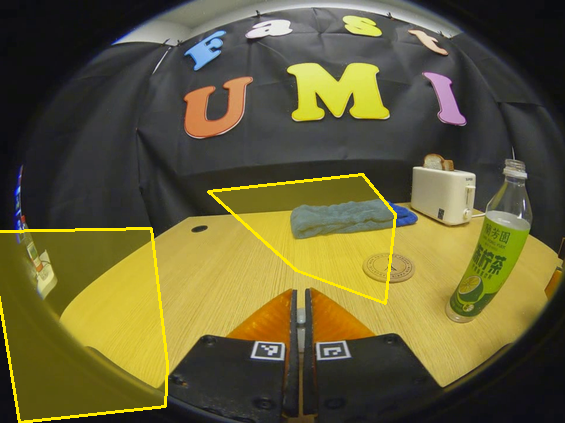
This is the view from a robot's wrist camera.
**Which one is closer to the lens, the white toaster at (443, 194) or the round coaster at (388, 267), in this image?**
The round coaster

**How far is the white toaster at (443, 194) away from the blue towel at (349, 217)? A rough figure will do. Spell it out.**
Ten inches

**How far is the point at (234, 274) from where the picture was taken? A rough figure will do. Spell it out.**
Eleven inches

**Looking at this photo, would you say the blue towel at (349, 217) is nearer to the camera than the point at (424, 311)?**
No

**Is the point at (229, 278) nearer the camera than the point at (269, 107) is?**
Yes

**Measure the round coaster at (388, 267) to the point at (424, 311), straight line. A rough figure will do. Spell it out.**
Four inches

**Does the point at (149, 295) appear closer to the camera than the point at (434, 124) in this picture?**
Yes

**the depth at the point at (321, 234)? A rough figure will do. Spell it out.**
Sixteen inches

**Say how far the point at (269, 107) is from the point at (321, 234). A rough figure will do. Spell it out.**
Nineteen inches

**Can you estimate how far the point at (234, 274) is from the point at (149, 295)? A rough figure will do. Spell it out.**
Six inches

